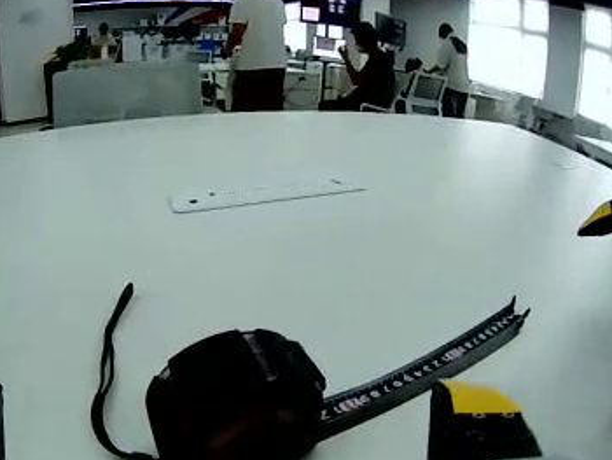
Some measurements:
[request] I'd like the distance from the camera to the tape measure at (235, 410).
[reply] Maybe 13.0 centimeters.
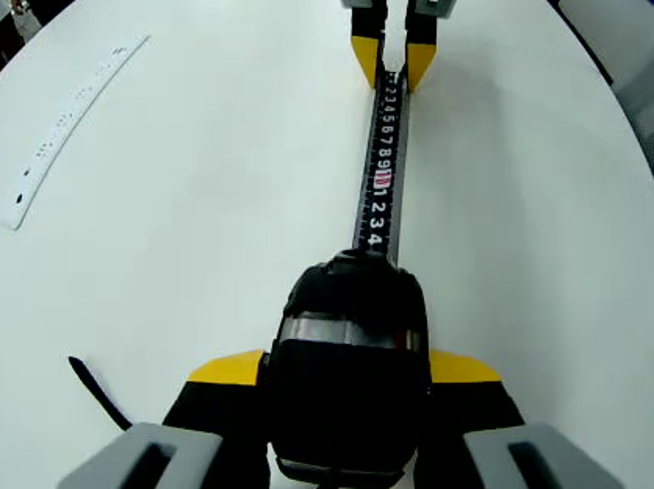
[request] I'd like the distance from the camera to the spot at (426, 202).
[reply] Maybe 19.2 centimeters.
